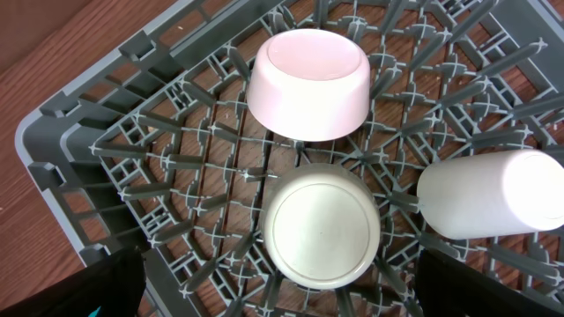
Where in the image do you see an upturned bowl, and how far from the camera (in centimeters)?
(307,84), 21.8 centimeters

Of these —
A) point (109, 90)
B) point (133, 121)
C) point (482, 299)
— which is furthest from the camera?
point (133, 121)

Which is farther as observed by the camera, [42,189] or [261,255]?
[261,255]

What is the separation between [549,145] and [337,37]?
0.251 m

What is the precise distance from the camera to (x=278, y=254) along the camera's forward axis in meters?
0.239

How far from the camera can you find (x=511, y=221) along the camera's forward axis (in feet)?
0.640

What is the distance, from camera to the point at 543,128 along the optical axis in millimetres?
296

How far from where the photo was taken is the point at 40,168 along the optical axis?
0.270 meters

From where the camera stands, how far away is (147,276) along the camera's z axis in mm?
292

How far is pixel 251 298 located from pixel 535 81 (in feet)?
1.300

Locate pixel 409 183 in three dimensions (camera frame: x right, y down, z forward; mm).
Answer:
(144, 29, 317)

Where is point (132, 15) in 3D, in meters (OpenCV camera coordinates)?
(-0.191, -0.184, 0.368)

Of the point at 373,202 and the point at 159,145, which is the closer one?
the point at 373,202

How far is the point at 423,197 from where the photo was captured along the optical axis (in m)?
0.259

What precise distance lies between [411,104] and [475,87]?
0.194 feet

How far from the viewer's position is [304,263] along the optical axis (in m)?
0.236

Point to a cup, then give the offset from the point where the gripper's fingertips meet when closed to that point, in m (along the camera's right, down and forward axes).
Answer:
(493, 202), offset (0.151, -0.003, 0.104)

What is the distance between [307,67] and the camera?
0.753 feet

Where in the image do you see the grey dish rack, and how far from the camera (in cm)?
[71,140], 30.8 cm

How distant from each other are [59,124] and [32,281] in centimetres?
23.2
